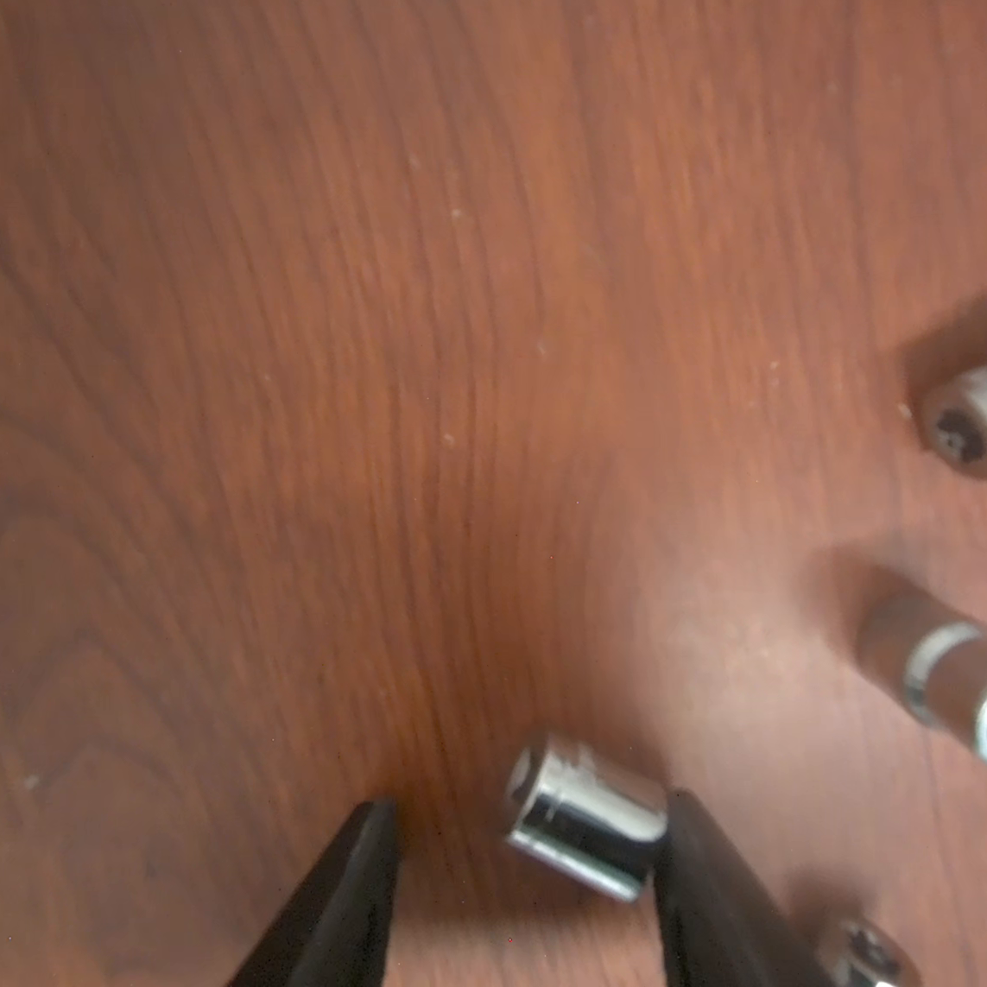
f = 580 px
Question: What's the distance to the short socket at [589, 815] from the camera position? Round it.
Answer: 3 inches

